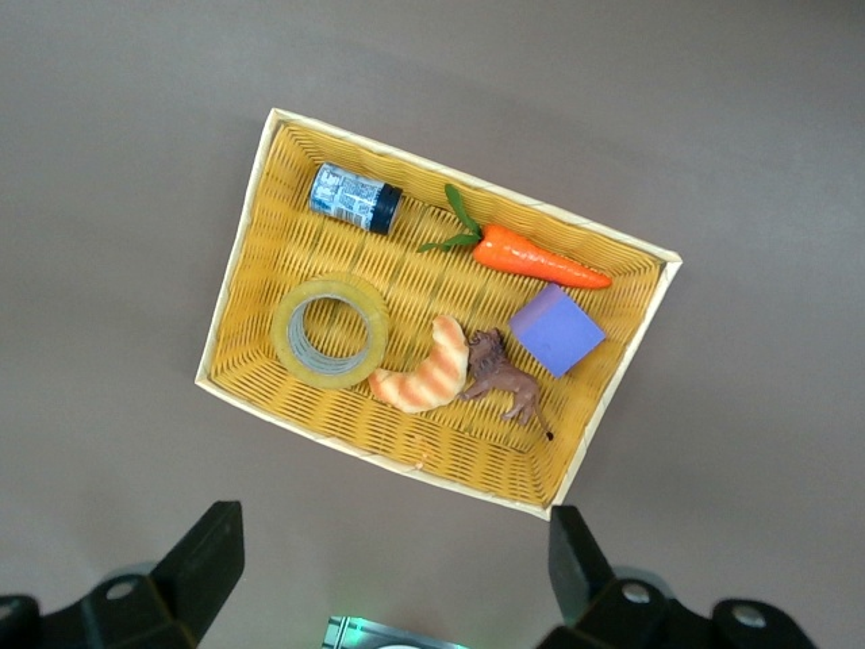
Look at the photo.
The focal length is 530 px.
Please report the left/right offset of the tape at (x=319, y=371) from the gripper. left 0.10 m
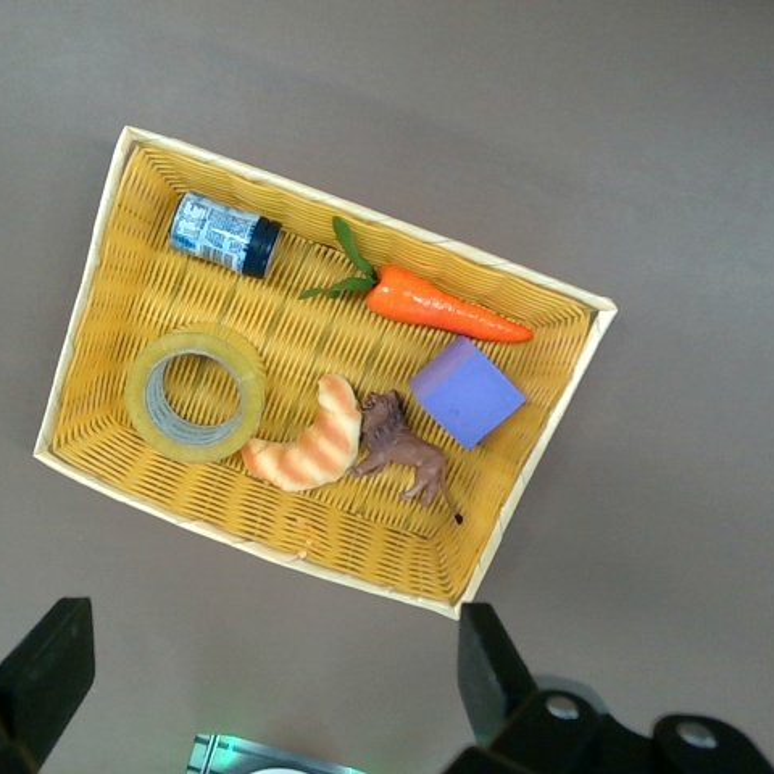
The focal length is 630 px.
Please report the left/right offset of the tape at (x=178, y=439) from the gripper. left 0.11 m
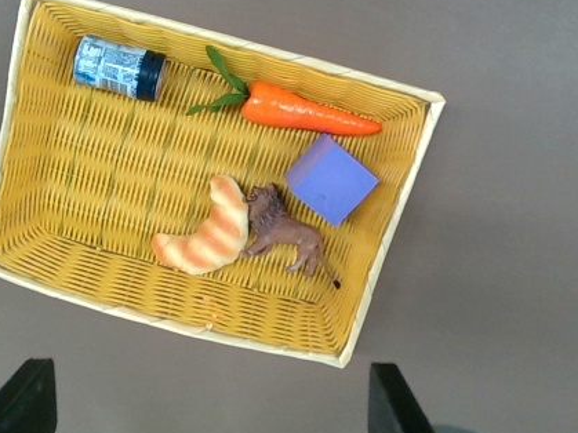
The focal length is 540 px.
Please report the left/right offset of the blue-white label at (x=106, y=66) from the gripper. left 0.12 m
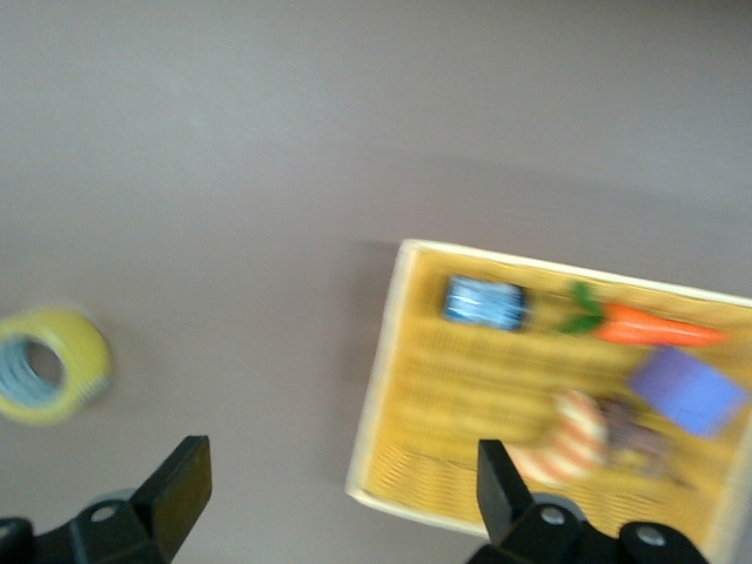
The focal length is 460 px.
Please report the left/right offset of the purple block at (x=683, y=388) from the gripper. right 0.31 m
